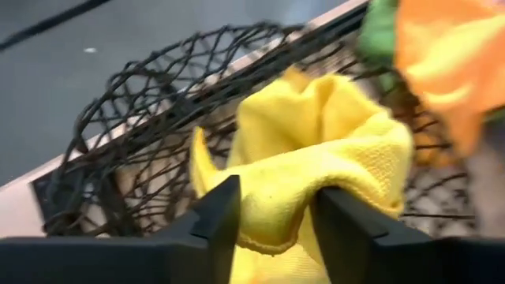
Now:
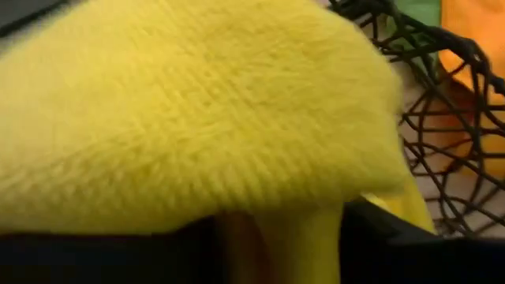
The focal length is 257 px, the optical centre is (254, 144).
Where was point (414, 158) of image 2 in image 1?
hidden
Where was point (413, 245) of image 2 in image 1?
on the gripper
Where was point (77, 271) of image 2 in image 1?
on the gripper
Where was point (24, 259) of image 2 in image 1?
on the gripper
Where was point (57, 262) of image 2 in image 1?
on the gripper
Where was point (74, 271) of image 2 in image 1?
on the gripper
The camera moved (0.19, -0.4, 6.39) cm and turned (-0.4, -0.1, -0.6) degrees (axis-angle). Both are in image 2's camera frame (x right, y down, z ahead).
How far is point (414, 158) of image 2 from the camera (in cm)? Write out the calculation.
In image 1: hidden, so can't triangulate
Depth ~ 23.0 cm
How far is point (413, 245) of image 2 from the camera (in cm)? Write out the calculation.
In image 1: it moves with the camera, so can't triangulate
Depth ~ 5.3 cm
